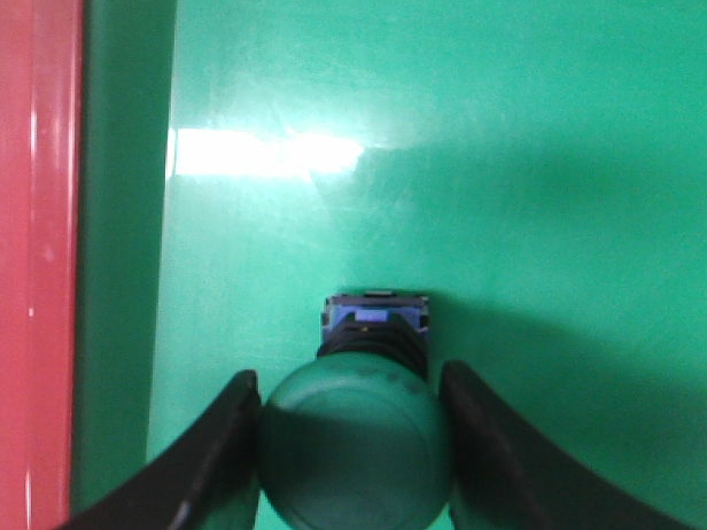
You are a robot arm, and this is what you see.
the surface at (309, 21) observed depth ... 173 mm
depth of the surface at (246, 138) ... 179 mm
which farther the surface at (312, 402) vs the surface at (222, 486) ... the surface at (312, 402)
